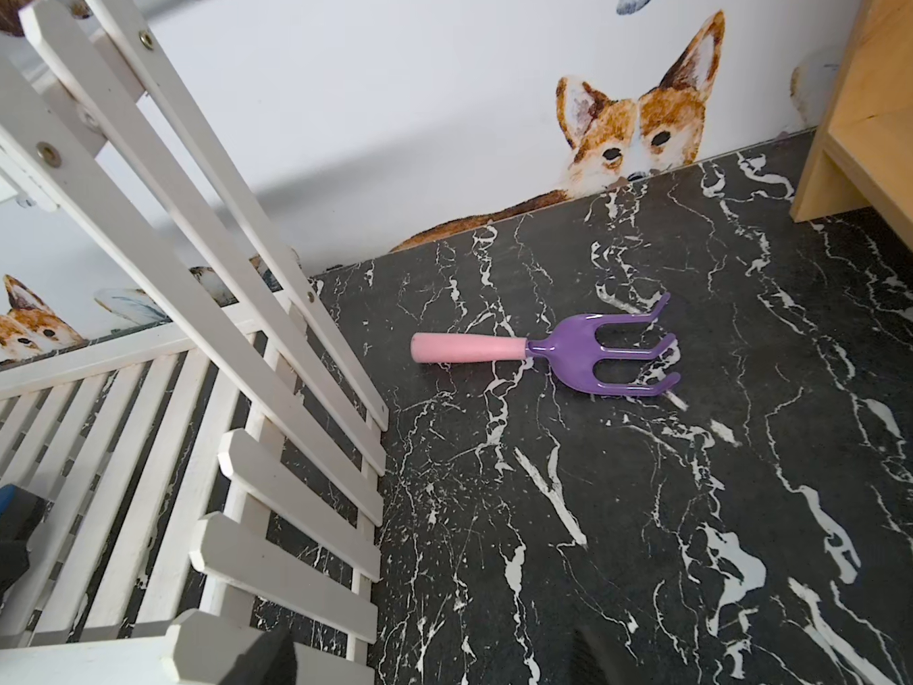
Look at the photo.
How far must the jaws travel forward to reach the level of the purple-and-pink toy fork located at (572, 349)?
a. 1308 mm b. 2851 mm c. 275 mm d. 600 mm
c.
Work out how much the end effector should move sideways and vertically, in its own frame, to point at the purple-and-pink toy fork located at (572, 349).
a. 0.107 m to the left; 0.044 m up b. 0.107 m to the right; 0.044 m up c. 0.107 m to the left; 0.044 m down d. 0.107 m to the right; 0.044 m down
d.
